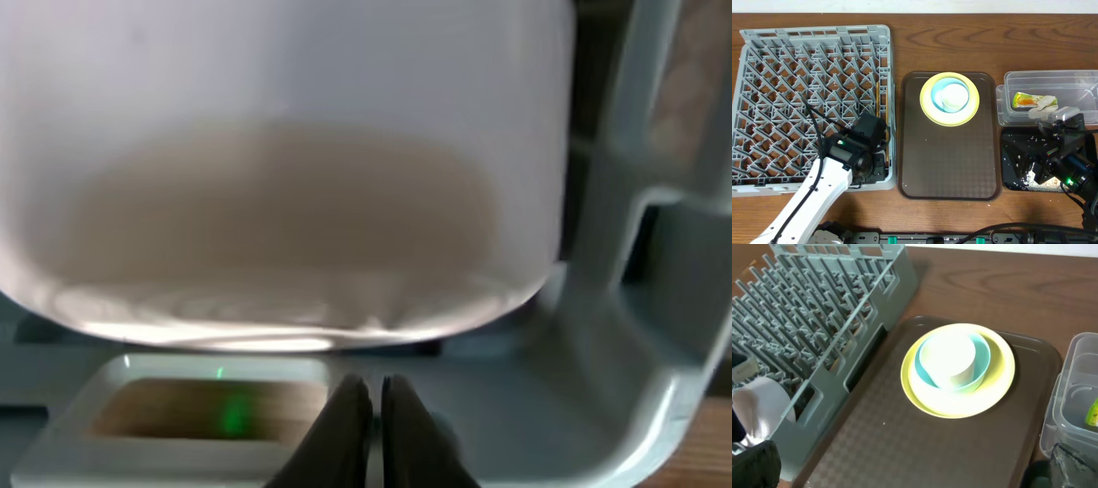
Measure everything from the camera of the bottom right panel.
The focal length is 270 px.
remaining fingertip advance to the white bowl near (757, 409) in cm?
~26.7 cm
